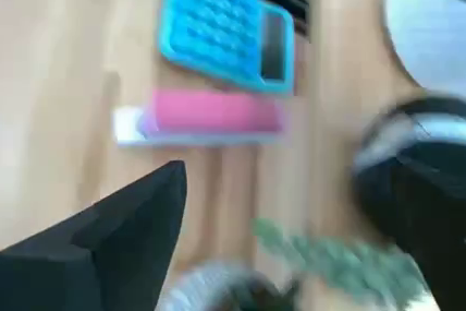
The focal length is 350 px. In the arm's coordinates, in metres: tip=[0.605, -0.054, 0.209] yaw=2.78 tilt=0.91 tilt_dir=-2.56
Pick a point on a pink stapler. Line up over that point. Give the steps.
Pink stapler: at (213, 115)
Where the gripper would land: (102, 215)
Offset right in the image ≈ 0.052 m
Offset up in the image ≈ 0.073 m
Image right, in the arm's axes = (cos(yaw), sin(yaw)) = (cos(2.78), sin(2.78)) = (-0.935, 0.354)
Image up, in the arm's axes = (-sin(yaw), cos(yaw)) = (-0.354, -0.935)
Move = offset right × image right + offset up × image up = 0.052 × (-0.935, 0.354) + 0.073 × (-0.354, -0.935) = (-0.074, -0.050) m
Goal = tip + move = (0.605, -0.054) + (-0.074, -0.050) = (0.531, -0.104) m
Length of the move = √((-0.074)² + (-0.050)²) = 0.089 m
Lined up before the move (within 0.02 m)? 0.089 ≥ 0.02, so no
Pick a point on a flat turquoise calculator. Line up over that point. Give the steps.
Flat turquoise calculator: at (225, 28)
Where the gripper would land: (102, 215)
Offset right in the image ≈ 0.095 m
Offset up in the image ≈ 0.197 m
Image right, in the arm's axes = (cos(yaw), sin(yaw)) = (cos(2.78), sin(2.78)) = (-0.935, 0.354)
Image up, in the arm's axes = (-sin(yaw), cos(yaw)) = (-0.354, -0.935)
Move = offset right × image right + offset up × image up = 0.095 × (-0.935, 0.354) + 0.197 × (-0.354, -0.935) = (-0.159, -0.151) m
Goal = tip + move = (0.605, -0.054) + (-0.159, -0.151) = (0.446, -0.205) m
Length of the move = √((-0.159)² + (-0.151)²) = 0.219 m
Lined up before the move (within 0.02 m)? 0.219 ≥ 0.02, so no
